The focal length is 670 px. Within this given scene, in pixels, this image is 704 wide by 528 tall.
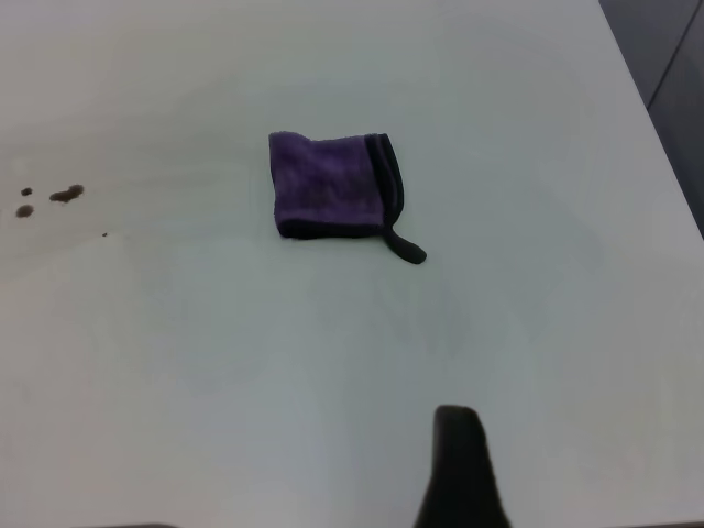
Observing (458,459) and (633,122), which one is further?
(633,122)

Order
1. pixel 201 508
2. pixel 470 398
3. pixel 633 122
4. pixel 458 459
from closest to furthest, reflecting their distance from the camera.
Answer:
pixel 458 459 < pixel 201 508 < pixel 470 398 < pixel 633 122

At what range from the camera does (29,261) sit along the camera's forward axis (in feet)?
1.86

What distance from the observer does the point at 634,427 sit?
0.49 meters

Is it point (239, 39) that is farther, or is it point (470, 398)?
point (239, 39)

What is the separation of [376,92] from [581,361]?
1.098ft

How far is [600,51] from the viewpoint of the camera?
0.72 meters

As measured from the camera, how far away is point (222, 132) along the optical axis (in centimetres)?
65.0

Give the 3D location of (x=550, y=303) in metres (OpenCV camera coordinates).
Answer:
(0.166, 0.027, 0.546)

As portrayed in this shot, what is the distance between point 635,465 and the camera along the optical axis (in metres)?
0.47

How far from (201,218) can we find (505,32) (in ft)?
1.30

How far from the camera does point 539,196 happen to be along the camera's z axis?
0.61m

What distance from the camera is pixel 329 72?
2.293ft

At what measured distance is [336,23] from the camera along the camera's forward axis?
74.1cm

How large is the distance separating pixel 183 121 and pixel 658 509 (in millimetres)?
521

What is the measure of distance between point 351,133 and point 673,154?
57.3 centimetres

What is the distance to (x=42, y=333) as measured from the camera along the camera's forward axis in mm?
528

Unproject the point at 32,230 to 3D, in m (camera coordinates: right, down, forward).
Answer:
(-0.271, -0.034, 0.583)

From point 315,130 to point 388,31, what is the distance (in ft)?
0.55

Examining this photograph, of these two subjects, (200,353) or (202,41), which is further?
(202,41)

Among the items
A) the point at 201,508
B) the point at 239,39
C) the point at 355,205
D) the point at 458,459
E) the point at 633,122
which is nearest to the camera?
the point at 458,459

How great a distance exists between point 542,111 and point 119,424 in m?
0.48

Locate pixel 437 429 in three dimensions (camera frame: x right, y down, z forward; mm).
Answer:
(66, 116, 485)
